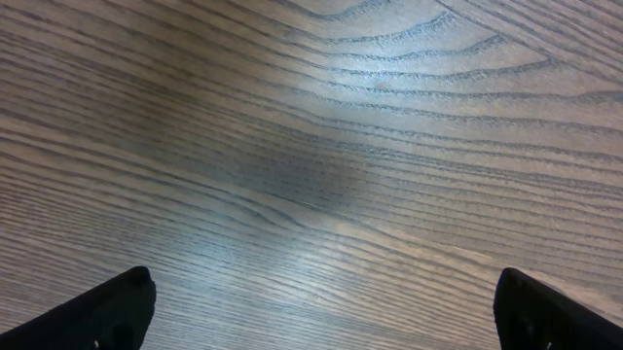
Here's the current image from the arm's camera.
the depth at the spot at pixel <309, 180> in centimeters? No need to be exact.
Answer: 18 centimetres.
What is the direct line distance between the spot at pixel <186, 79> and the spot at pixel <607, 214> in centimeters? No need to be exact.
Answer: 27 centimetres.
Determine whether the spot at pixel <607, 214> is located at a distance greater than 50 centimetres from the camera. Answer yes or no.
Answer: No.
Now determine: the spot at pixel <66, 305> or the spot at pixel <568, 55>, which is farther from the camera?
Answer: The spot at pixel <568, 55>.
Looking at this photo, what's the depth of the spot at pixel <593, 296> in centimeters? No need to be exact.
Answer: 22 centimetres.
What's the distance between the spot at pixel <593, 296> and the spot at pixel <309, 180> in centimeters? No need to be exact.
Answer: 22 centimetres.
